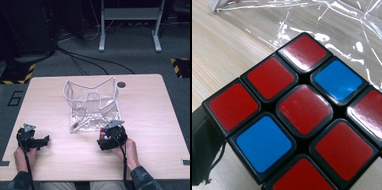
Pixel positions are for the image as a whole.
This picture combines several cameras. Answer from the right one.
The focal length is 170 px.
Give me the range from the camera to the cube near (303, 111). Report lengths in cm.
Approximately 5.6 centimeters
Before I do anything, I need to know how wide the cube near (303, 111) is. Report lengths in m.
Approximately 0.015 meters
